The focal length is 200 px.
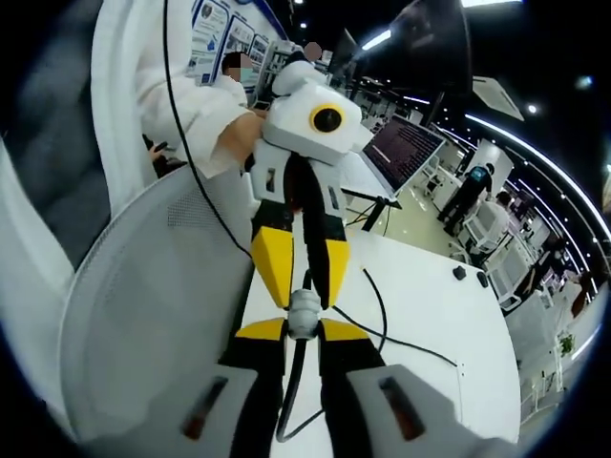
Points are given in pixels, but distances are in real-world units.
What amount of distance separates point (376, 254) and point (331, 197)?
0.466 meters

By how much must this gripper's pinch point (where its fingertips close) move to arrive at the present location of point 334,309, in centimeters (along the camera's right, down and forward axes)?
(5.9, 10.7, 27.6)

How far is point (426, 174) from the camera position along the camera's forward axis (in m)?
3.726

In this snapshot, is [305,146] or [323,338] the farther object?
[305,146]

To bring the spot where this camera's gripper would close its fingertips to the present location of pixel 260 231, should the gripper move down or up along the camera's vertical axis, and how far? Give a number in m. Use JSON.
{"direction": "up", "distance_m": 0.061}

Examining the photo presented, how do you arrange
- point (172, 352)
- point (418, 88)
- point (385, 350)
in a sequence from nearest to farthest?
point (172, 352)
point (385, 350)
point (418, 88)

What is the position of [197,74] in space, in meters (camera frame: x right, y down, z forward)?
(-1.095, -1.578, 1.361)

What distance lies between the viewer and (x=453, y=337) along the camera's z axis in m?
0.414

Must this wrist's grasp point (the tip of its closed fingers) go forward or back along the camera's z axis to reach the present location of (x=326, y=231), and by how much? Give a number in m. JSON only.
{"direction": "forward", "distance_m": 0.021}

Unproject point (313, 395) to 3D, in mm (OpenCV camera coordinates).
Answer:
(14, 278, 254)

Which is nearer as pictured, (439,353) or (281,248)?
(281,248)

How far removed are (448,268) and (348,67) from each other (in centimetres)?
146.2

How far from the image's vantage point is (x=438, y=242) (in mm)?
2409

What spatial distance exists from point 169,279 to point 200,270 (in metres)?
0.062

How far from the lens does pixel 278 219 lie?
0.131m

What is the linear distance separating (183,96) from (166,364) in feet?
1.186

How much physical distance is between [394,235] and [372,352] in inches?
91.12

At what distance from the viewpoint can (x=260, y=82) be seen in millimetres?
3336

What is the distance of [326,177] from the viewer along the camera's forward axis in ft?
0.579

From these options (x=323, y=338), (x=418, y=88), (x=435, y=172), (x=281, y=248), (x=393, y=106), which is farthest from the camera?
(x=393, y=106)

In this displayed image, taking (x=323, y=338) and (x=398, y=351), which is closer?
(x=323, y=338)

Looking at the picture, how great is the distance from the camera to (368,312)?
419mm

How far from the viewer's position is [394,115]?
0.659m

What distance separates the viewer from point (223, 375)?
0.052 m

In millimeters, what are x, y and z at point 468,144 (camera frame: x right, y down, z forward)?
(4471, -2348, 3778)

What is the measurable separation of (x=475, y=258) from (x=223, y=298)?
126.84 inches

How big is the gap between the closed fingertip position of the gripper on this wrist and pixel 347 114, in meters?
0.159
